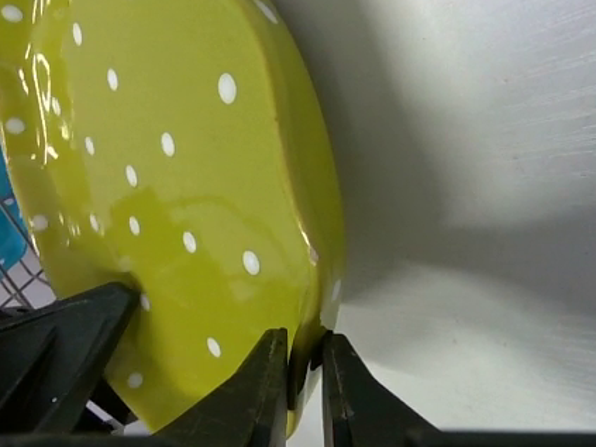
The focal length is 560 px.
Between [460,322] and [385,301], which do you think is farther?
[385,301]

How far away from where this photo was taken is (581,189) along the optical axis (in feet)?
0.343

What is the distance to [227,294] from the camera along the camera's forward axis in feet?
0.581

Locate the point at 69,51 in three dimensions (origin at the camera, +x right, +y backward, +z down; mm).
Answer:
(-86, -215, -65)

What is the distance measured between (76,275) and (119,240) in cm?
3.5

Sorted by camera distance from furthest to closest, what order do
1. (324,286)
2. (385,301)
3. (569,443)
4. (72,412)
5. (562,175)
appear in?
(72,412)
(385,301)
(324,286)
(562,175)
(569,443)

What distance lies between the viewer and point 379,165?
146 millimetres

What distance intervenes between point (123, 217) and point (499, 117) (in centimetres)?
15.7

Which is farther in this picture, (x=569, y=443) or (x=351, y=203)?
(x=351, y=203)

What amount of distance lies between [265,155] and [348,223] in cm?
3.9

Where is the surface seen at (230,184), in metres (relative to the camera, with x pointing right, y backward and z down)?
(-0.020, -0.163, -0.011)

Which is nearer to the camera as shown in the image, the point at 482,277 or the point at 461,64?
the point at 461,64

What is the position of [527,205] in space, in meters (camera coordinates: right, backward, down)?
(0.048, -0.116, -0.004)

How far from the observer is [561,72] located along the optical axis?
0.096 metres

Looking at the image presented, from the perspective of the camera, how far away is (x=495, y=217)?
12.5cm

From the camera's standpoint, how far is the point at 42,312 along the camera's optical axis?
8.77 inches

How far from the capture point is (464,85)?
11.2 centimetres

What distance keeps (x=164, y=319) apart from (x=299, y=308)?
0.085 meters

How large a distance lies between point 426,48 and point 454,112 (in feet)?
0.046

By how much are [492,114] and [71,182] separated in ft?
0.626

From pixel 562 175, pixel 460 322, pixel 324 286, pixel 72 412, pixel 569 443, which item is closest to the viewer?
pixel 569 443

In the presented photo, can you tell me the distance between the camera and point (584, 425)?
0.138 m

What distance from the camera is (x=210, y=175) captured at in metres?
0.170
